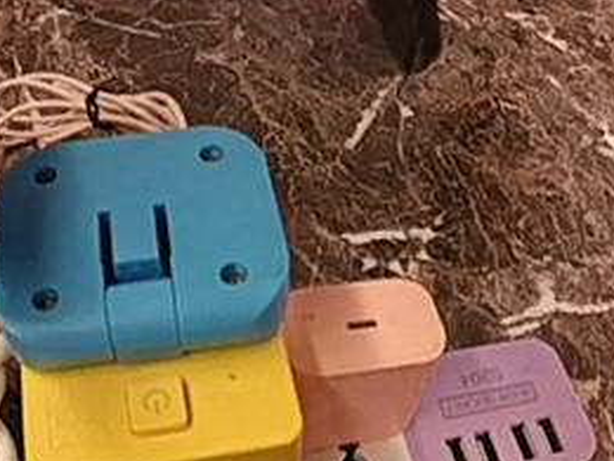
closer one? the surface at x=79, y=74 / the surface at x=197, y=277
the surface at x=197, y=277
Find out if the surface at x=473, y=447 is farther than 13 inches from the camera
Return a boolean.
false
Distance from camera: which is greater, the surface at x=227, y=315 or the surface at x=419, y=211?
the surface at x=419, y=211
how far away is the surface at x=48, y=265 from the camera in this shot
6.5 inches
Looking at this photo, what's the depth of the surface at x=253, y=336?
6.6 inches
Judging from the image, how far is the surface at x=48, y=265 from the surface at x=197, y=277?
1.3 inches
